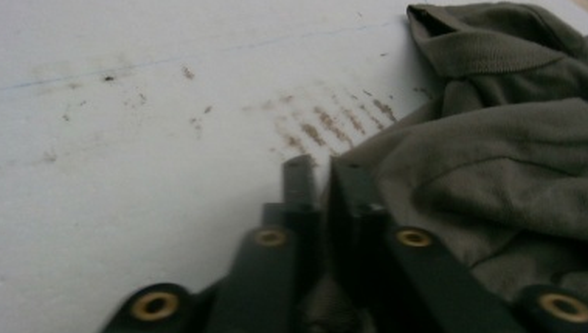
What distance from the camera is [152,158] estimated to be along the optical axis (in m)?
0.121

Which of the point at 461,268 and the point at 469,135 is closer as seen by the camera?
the point at 461,268

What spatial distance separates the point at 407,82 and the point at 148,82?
0.436 ft

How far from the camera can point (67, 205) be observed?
10.4cm

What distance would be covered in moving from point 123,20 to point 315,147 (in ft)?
0.362

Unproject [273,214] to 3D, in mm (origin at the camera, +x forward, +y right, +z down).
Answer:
(83, -5, 12)

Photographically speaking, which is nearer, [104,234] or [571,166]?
[104,234]

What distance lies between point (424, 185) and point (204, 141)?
0.087m

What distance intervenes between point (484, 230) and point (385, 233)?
0.247 ft

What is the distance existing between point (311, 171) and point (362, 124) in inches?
2.86

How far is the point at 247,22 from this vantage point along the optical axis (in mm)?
183

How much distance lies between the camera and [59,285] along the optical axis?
0.298 ft

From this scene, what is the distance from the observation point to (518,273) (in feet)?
0.390

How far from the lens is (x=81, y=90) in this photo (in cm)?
13.0

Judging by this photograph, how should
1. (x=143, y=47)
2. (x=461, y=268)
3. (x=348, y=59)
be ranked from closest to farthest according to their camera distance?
(x=461, y=268)
(x=143, y=47)
(x=348, y=59)

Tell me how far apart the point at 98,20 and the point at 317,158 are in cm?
12.0

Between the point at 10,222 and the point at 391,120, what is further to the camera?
the point at 391,120

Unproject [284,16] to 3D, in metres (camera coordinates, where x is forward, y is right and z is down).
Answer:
(0.196, -0.005, -0.087)

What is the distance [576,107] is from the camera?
0.488 ft

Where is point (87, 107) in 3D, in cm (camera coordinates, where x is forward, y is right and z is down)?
(12.7, -7.9, -2.2)

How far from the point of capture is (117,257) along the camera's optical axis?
9.9 centimetres

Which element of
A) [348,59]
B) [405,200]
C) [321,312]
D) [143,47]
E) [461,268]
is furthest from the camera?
[348,59]

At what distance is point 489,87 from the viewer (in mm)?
180
